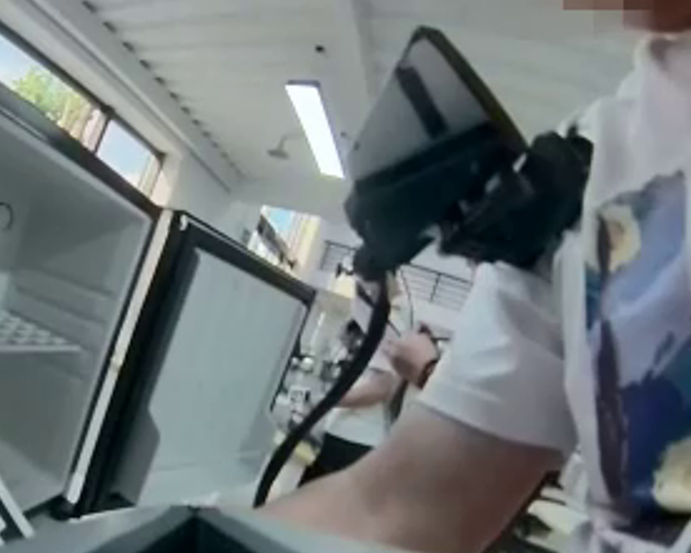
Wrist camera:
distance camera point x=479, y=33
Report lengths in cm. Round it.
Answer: 187 cm.
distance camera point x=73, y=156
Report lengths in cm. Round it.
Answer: 25 cm.
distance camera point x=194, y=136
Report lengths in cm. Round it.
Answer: 354 cm.
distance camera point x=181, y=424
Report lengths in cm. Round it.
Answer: 48 cm.
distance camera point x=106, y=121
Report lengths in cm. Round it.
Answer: 279 cm.
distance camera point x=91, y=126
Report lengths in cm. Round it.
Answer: 269 cm.
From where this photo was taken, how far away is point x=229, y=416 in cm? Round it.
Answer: 59 cm.
